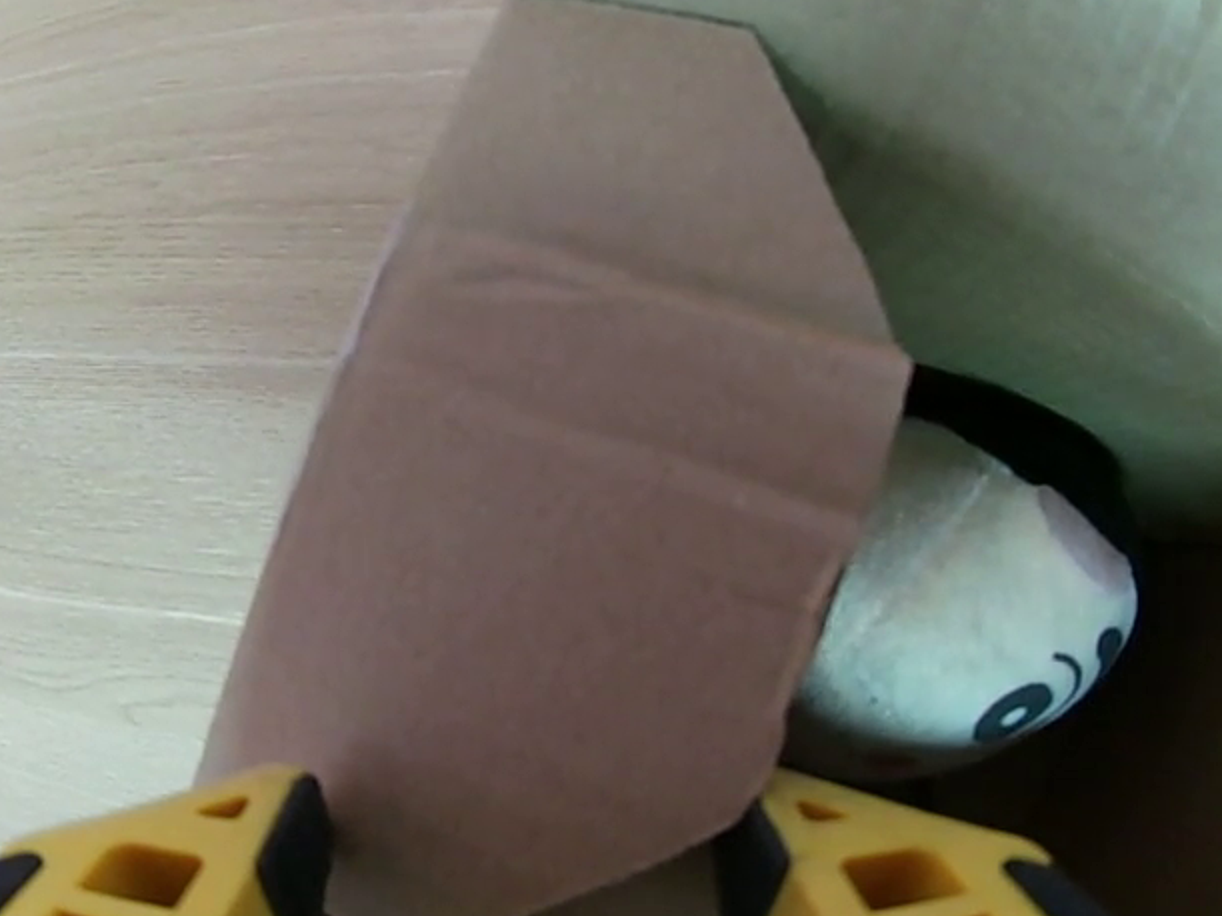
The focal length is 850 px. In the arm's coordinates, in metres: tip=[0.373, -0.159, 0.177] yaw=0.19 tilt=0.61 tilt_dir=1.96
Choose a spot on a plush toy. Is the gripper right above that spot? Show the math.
Plush toy: pixel (1015, 609)
Going straight down, the gripper lands at: (532, 802)
Offset right in the picture ≈ 0.090 m
Offset up in the picture ≈ 0.011 m
Picture right, in the arm's axes = (cos(yaw), sin(yaw)) = (cos(0.19), sin(0.19)) = (0.982, 0.189)
Picture up, in the arm's axes = (-sin(yaw), cos(yaw)) = (-0.189, 0.982)
Move = offset right × picture right + offset up × picture up = 0.090 × (0.982, 0.189) + 0.011 × (-0.189, 0.982) = (0.086, 0.028) m
Goal = tip + move = (0.373, -0.159) + (0.086, 0.028) = (0.459, -0.131) m
Length of the move = √(0.086² + 0.028²) = 0.090 m
Lined up (within 0.02 m)? 0.090 ≥ 0.02, so no
